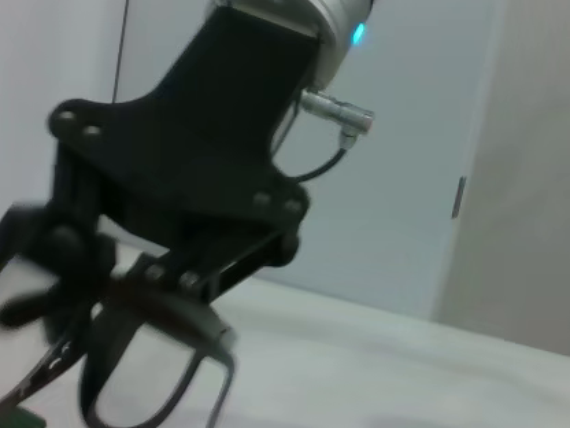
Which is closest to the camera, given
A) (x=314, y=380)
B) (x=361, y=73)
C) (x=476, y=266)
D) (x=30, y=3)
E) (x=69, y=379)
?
(x=69, y=379)

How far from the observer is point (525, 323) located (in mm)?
1961

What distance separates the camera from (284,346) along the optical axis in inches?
26.72

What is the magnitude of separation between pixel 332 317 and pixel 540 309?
1.291 m

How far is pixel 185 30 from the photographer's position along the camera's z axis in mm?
869

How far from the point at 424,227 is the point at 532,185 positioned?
3.696ft

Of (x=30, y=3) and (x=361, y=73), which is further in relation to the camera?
(x=361, y=73)

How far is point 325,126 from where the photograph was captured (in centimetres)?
85.2

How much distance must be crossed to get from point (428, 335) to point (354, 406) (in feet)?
0.799

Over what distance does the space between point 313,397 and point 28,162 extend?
0.365 meters

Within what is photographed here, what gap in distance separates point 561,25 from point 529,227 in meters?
0.449

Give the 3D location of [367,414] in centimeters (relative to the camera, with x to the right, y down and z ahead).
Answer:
(5.6, 13.7, 56.6)

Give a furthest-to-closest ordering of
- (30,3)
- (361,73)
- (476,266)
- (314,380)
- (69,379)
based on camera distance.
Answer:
(476,266), (361,73), (30,3), (314,380), (69,379)

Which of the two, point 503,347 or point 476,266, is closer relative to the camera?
point 503,347

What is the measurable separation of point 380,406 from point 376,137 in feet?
1.104

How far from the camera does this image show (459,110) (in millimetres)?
829

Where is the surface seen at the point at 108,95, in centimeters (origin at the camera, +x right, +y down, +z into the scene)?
(-18.5, -12.5, 88.6)

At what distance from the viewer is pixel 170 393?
0.539 m

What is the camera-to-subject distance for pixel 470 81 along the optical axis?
825mm

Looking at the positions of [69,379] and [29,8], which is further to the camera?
[29,8]

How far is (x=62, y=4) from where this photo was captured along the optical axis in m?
0.766

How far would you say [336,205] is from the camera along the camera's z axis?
862 mm

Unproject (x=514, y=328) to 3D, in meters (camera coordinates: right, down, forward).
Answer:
(0.542, 0.271, 1.963)
